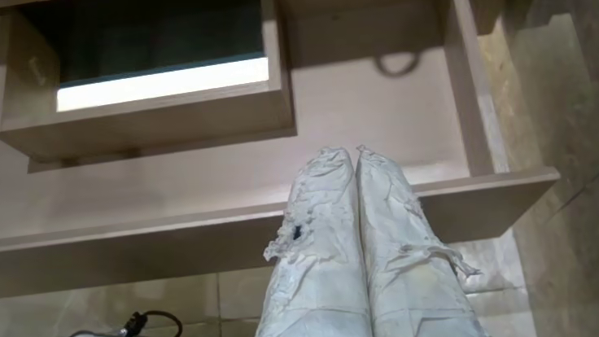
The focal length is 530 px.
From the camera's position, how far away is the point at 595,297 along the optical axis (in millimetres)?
669

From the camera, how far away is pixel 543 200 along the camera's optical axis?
2.686ft

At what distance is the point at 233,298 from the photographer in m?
1.00

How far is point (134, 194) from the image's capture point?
82.5cm

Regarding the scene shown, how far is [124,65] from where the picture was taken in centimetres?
95.5

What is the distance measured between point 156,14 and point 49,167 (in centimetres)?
33.7

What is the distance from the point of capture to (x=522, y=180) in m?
0.56

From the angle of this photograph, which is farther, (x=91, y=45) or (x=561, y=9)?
(x=91, y=45)

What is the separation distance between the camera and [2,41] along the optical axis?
2.671 ft

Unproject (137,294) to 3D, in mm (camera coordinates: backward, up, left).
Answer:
(-1026, -247, 317)

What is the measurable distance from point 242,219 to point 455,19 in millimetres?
429

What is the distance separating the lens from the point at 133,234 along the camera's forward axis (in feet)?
1.92

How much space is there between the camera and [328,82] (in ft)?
2.81

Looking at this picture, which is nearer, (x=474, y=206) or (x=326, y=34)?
(x=474, y=206)

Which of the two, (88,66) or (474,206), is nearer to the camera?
(474,206)

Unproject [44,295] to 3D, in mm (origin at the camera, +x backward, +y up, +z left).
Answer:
(-1050, -256, 510)

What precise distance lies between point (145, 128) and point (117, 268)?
21.4 cm

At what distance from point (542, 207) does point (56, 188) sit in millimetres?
770

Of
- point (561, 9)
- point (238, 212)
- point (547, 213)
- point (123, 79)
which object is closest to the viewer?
point (238, 212)

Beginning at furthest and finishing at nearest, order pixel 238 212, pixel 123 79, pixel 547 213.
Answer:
pixel 123 79 → pixel 547 213 → pixel 238 212

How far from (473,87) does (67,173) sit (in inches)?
24.84

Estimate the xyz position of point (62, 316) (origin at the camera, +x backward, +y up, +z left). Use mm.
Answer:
(-1029, -291, 465)

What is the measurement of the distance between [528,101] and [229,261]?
0.53 metres
